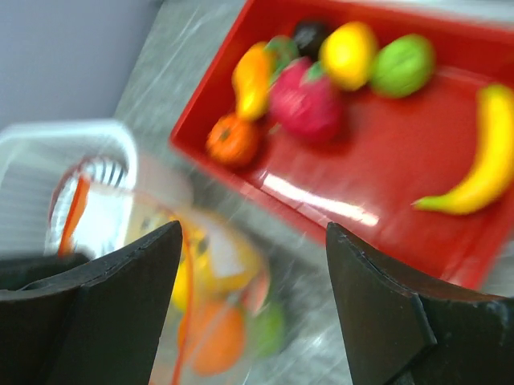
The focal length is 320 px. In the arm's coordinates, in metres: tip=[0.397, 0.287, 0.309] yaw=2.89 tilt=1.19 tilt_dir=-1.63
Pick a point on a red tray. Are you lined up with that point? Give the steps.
Red tray: pixel (409, 148)
Spot straight below the gripper: (362, 259)
Error right in the picture: about 0.072 m
Error up in the picture: about 0.137 m
Picture right, in the arm's axes = (cos(yaw), sin(yaw)) = (cos(2.89), sin(2.89)) = (-0.969, 0.249)
Picture up, in the arm's axes = (-sin(yaw), cos(yaw)) = (-0.249, -0.969)
Move = error right * picture right + error up * picture up = 0.072 * (-0.969, 0.249) + 0.137 * (-0.249, -0.969) = (-0.104, -0.115) m
Goal = tip + move = (0.397, 0.287) + (-0.104, -0.115) = (0.293, 0.172) m
Length of the move = sqrt((-0.104)^2 + (-0.115)^2) = 0.155 m
Lined up (within 0.02 m)? 0.155 >= 0.02, so no
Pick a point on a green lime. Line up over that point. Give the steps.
Green lime: pixel (267, 326)
Spot straight below the gripper: (362, 259)
Error right in the picture: about -0.113 m
Error up in the picture: about -0.082 m
Picture right, in the arm's axes = (cos(yaw), sin(yaw)) = (cos(2.89), sin(2.89)) = (-0.969, 0.249)
Picture up, in the arm's axes = (-sin(yaw), cos(yaw)) = (-0.249, -0.969)
Move = error right * picture right + error up * picture up = -0.113 * (-0.969, 0.249) + (-0.082) * (-0.249, -0.969) = (0.130, 0.051) m
Goal = tip + move = (0.397, 0.287) + (0.130, 0.051) = (0.527, 0.338) m
Length of the move = sqrt(0.130^2 + 0.051^2) = 0.140 m
Already lined up (within 0.02 m)? 0.140 >= 0.02, so no
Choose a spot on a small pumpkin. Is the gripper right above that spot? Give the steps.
Small pumpkin: pixel (234, 138)
Spot straight below the gripper: (362, 259)
Error right in the picture: about -0.158 m
Error up in the picture: about 0.175 m
Picture right, in the arm's axes = (cos(yaw), sin(yaw)) = (cos(2.89), sin(2.89)) = (-0.969, 0.249)
Picture up, in the arm's axes = (-sin(yaw), cos(yaw)) = (-0.249, -0.969)
Move = error right * picture right + error up * picture up = -0.158 * (-0.969, 0.249) + 0.175 * (-0.249, -0.969) = (0.110, -0.209) m
Goal = tip + move = (0.397, 0.287) + (0.110, -0.209) = (0.507, 0.078) m
Length of the move = sqrt(0.110^2 + (-0.209)^2) = 0.236 m
Lined up (within 0.02 m)? 0.236 >= 0.02, so no
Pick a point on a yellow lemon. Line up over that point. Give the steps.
Yellow lemon: pixel (348, 51)
Spot straight below the gripper: (362, 259)
Error right in the picture: about 0.016 m (as if seen from straight overhead; perspective puts the point's pixel left of the landing spot)
Error up in the picture: about 0.260 m
Picture right, in the arm's axes = (cos(yaw), sin(yaw)) = (cos(2.89), sin(2.89)) = (-0.969, 0.249)
Picture up, in the arm's axes = (-sin(yaw), cos(yaw)) = (-0.249, -0.969)
Move = error right * picture right + error up * picture up = 0.016 * (-0.969, 0.249) + 0.260 * (-0.249, -0.969) = (-0.080, -0.248) m
Goal = tip + move = (0.397, 0.287) + (-0.080, -0.248) = (0.317, 0.039) m
Length of the move = sqrt((-0.080)^2 + (-0.248)^2) = 0.261 m
Already lined up (within 0.02 m)? 0.261 >= 0.02, so no
